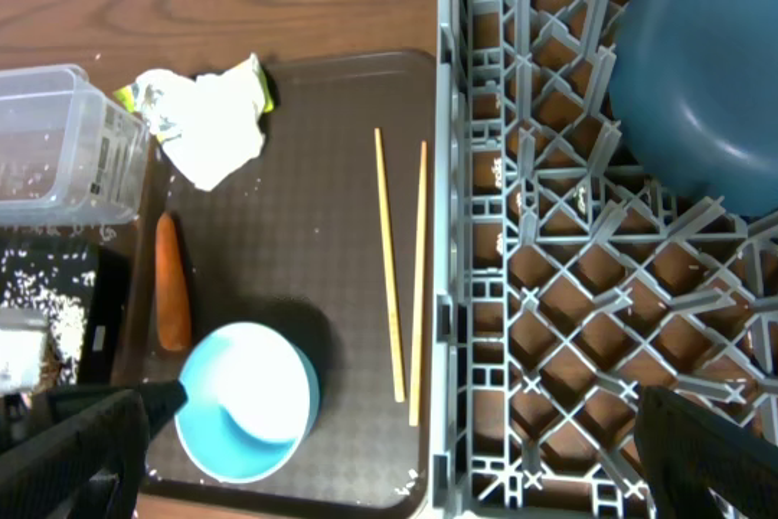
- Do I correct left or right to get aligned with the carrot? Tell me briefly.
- Hmm, left.
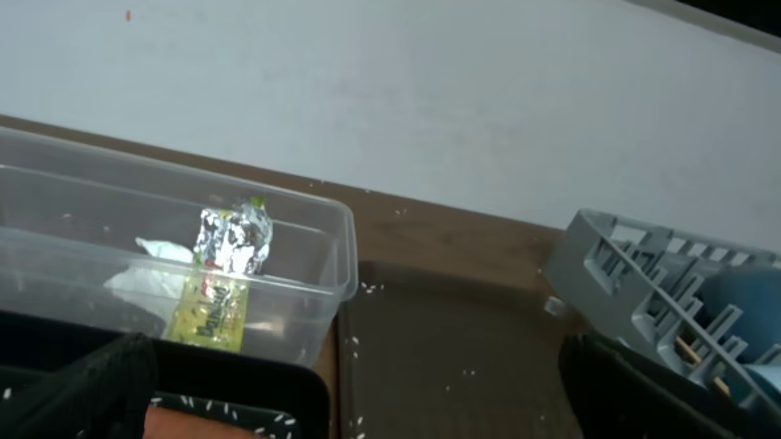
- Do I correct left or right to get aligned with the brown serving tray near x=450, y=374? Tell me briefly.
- Hmm, right.
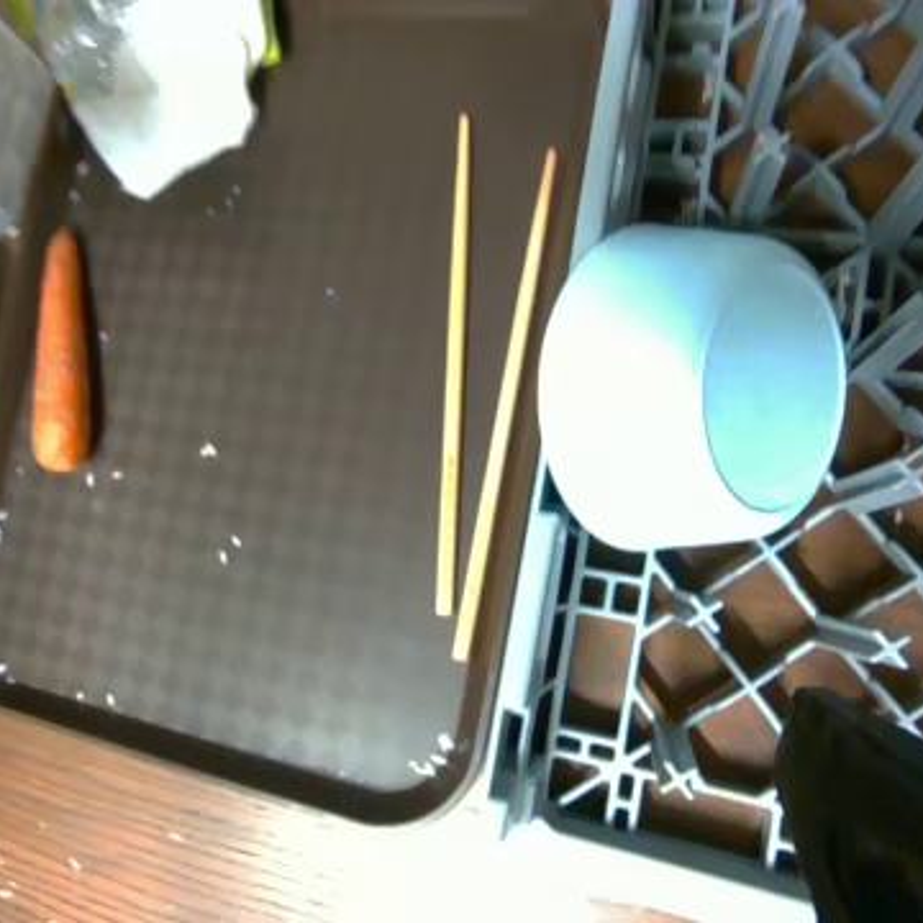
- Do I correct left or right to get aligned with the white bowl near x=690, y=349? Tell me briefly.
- Hmm, right.
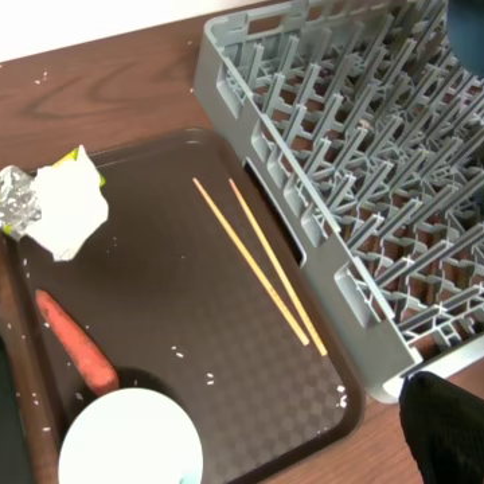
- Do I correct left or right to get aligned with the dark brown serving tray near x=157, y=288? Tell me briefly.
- Hmm, left.
